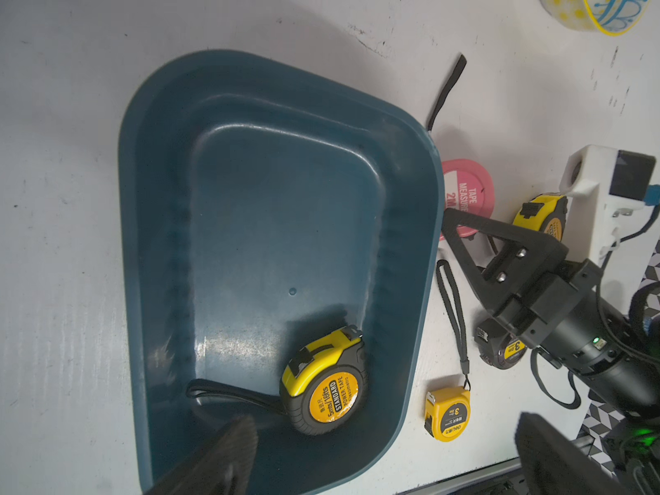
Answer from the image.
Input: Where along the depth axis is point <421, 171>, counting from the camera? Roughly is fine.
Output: 18 cm
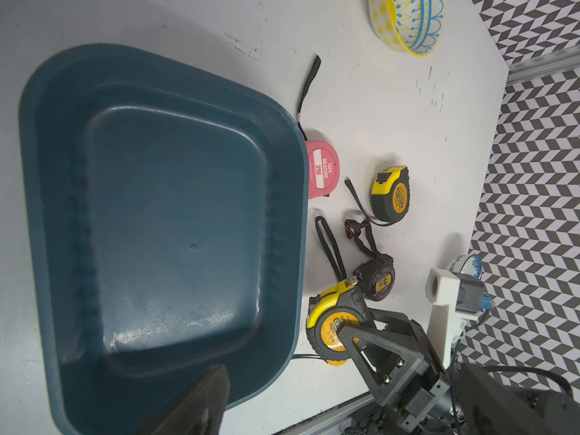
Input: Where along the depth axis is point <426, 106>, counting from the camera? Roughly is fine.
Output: 43 cm
